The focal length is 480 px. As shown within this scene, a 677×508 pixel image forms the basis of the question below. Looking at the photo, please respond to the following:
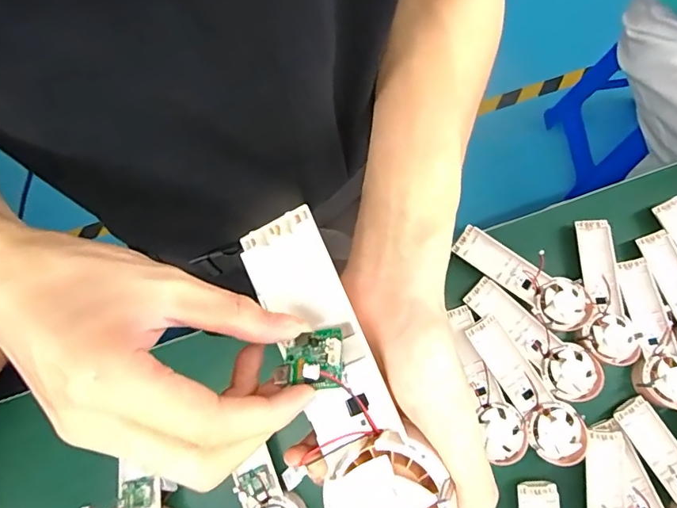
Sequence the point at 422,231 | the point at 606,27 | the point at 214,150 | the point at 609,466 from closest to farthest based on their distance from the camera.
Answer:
1. the point at 422,231
2. the point at 214,150
3. the point at 609,466
4. the point at 606,27

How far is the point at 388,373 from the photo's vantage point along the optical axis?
0.734 feet

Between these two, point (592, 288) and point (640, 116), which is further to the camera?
point (640, 116)

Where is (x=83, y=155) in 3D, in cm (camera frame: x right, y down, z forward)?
(-13.1, -5.2, 27.2)

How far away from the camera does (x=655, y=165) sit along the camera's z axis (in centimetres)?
93.7

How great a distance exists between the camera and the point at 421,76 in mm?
281

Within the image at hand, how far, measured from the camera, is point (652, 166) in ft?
3.12

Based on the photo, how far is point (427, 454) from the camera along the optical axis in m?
0.21

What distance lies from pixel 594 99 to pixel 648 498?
1.08 metres

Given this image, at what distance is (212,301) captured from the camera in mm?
216

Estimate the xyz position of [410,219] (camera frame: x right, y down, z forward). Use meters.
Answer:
(0.039, -0.019, 0.248)

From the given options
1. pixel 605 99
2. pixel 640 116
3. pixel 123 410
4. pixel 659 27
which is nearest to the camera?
pixel 123 410

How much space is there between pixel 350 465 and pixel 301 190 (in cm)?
18.5

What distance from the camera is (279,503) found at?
0.53 metres

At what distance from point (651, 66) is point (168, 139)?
2.949 ft

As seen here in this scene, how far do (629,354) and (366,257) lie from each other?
43.4 centimetres

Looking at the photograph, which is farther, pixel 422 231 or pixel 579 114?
pixel 579 114

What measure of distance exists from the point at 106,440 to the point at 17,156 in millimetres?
220

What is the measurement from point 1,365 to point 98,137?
0.49m

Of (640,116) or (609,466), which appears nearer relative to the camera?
(609,466)

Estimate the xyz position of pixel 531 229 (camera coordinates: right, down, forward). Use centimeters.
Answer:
(28.2, -3.6, 66.5)

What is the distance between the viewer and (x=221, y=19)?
8.69 inches

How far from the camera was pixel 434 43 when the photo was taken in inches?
11.10
